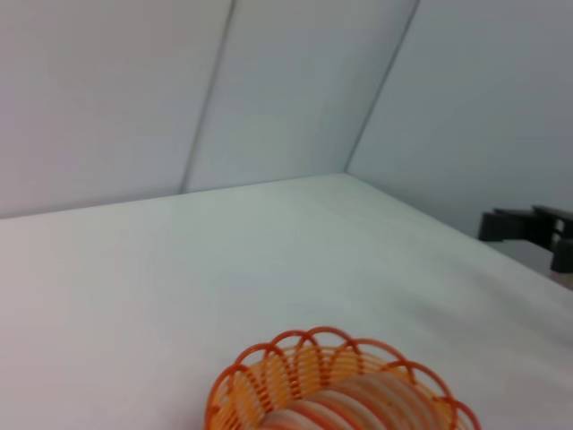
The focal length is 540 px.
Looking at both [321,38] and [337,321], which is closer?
[337,321]

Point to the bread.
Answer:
(363, 403)

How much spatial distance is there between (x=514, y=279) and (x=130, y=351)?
541 millimetres

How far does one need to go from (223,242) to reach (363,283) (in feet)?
0.476

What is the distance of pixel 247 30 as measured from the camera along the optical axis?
21.18 inches

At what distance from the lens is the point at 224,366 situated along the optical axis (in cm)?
35.5

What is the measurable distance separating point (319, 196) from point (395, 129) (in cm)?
21.4

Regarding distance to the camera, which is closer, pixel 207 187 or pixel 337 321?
pixel 337 321

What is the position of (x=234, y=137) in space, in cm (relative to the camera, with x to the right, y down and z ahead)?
(-5.2, -8.9, 60.8)

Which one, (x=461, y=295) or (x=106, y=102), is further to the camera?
(x=461, y=295)

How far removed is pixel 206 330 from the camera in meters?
0.382

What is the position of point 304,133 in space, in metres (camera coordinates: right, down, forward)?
(0.033, -0.114, 0.732)

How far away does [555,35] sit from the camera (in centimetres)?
74.6

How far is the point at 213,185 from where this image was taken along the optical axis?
24.57 inches

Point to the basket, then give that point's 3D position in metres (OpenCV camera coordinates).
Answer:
(260, 385), at (-0.011, 0.092, 0.298)

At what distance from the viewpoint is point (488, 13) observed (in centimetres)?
77.9

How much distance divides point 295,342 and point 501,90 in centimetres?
56.3

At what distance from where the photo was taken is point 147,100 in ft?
1.573

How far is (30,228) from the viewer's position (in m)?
0.420
